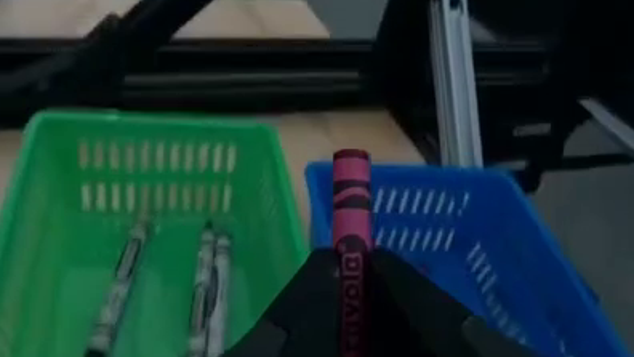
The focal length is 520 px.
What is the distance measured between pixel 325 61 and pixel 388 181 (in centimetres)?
16.9

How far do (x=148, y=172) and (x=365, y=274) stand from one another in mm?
182

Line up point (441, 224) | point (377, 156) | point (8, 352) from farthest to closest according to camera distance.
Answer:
point (377, 156), point (441, 224), point (8, 352)

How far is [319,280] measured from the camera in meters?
0.087

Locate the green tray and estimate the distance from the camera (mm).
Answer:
[37, 261], 207 mm

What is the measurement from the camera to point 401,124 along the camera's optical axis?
0.386 metres

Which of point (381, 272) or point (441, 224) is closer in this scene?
point (381, 272)

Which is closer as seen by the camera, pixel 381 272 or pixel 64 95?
pixel 381 272

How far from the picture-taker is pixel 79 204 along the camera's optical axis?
25.0 cm

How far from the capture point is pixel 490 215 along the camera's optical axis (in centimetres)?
27.0

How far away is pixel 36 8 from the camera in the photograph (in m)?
0.399

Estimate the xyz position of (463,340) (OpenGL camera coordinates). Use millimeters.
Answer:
(19, -21, -67)

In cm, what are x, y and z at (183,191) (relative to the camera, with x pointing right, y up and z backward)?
(-6.8, -0.7, -26.3)

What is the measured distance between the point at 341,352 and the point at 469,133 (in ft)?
0.891

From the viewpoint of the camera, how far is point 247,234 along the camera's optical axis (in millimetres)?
261

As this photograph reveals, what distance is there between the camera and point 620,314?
4.542 feet

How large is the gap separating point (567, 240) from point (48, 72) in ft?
5.206

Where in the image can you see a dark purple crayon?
[351, 220]

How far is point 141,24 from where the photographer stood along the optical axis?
0.285m
